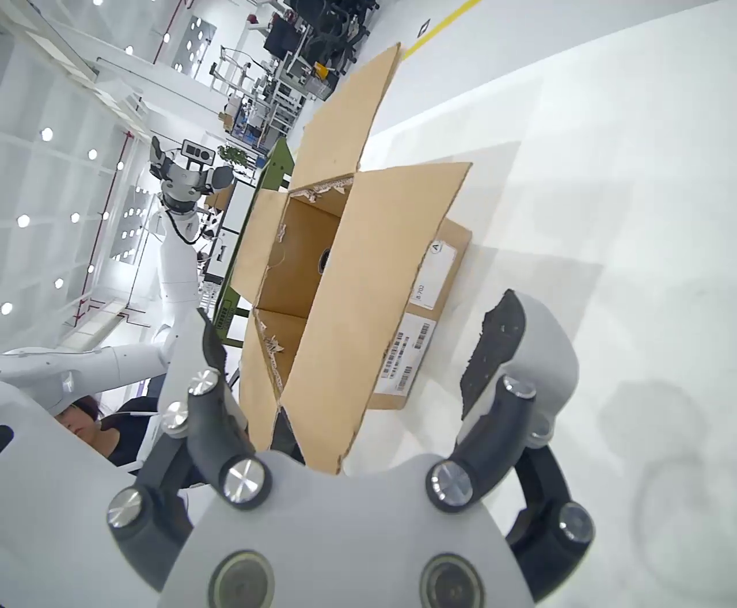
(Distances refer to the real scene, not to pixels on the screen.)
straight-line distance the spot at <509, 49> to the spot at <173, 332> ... 1846 mm.
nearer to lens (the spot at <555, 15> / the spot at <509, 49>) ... The spot at <555, 15>.
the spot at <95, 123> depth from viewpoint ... 4614 mm.
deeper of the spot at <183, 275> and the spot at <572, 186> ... The spot at <183, 275>.
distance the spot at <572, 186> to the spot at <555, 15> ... 1514 mm.
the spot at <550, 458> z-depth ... 73 mm.
